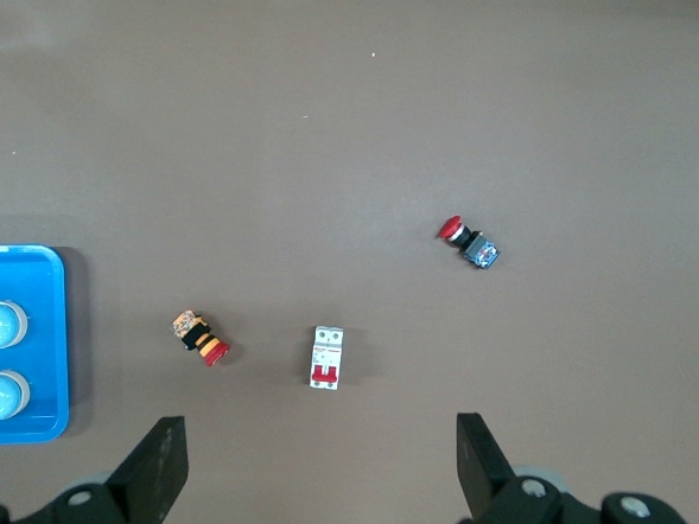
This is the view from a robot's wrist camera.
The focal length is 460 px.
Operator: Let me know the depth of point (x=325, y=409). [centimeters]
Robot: ~64.3 cm.
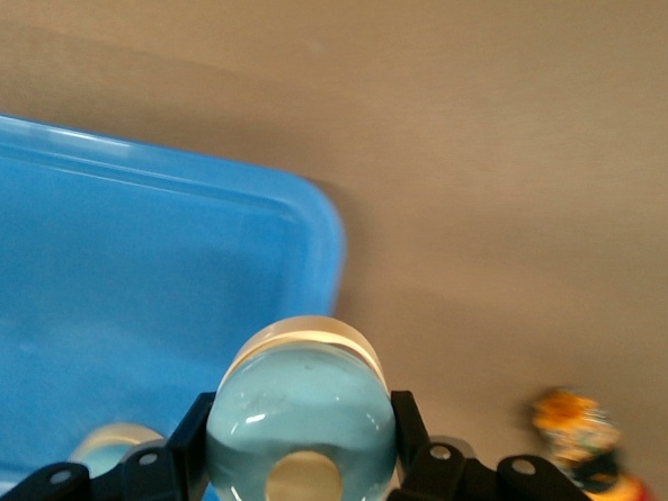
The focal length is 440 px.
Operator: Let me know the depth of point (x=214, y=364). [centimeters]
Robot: ~25.5 cm.
